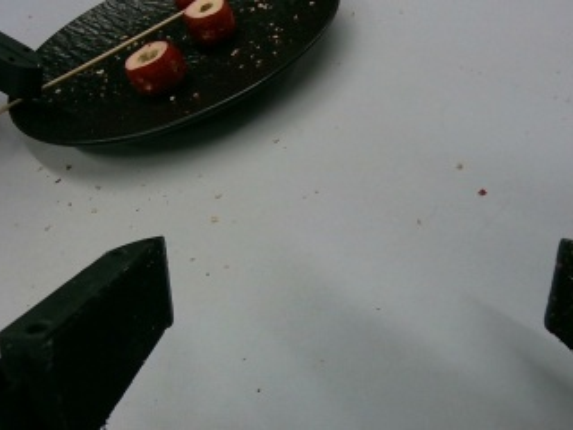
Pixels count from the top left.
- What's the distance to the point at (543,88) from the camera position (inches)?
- Depth: 6.4 in.
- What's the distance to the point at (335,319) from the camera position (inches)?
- Depth: 4.9 in.
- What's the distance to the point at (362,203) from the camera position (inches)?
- Depth: 5.9 in.
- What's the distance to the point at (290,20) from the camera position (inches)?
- Depth: 9.0 in.
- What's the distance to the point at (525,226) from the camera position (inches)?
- Depth: 4.9 in.
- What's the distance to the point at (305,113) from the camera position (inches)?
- Depth: 7.7 in.
